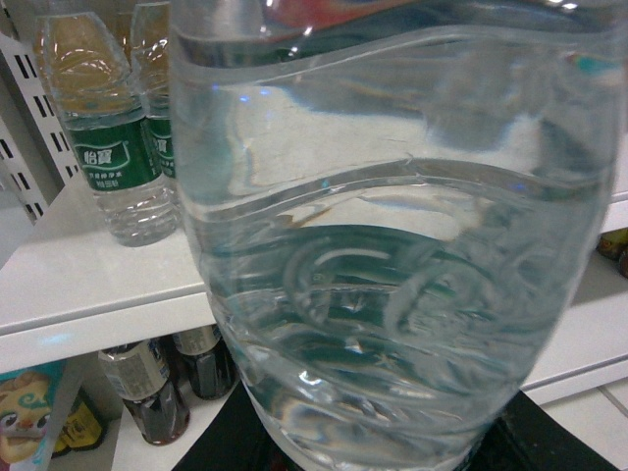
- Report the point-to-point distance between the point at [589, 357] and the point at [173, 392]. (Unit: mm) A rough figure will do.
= 619
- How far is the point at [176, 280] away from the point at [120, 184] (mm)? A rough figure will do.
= 100
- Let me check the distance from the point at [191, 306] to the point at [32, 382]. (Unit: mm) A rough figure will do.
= 358
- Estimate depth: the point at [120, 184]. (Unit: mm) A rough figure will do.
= 344
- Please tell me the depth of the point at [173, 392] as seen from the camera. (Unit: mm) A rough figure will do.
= 501
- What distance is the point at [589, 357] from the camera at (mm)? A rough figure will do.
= 609
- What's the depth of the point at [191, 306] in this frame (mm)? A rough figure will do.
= 319
